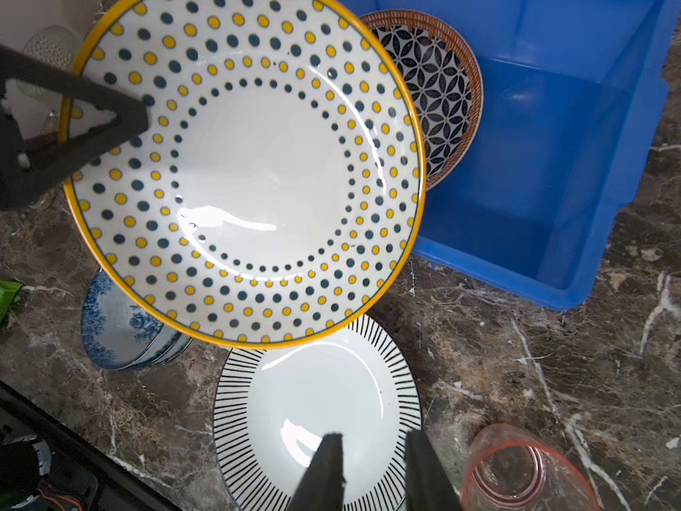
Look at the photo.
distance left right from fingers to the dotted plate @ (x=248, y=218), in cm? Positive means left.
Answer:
8.5
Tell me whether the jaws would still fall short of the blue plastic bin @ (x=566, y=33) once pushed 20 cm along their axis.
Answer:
Yes.
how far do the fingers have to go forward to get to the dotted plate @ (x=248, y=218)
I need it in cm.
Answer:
15.7
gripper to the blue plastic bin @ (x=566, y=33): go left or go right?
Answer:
right
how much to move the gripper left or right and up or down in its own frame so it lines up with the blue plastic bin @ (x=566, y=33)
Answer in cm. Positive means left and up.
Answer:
[-17.6, 12.5]
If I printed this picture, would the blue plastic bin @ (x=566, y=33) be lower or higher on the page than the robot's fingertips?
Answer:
Higher.
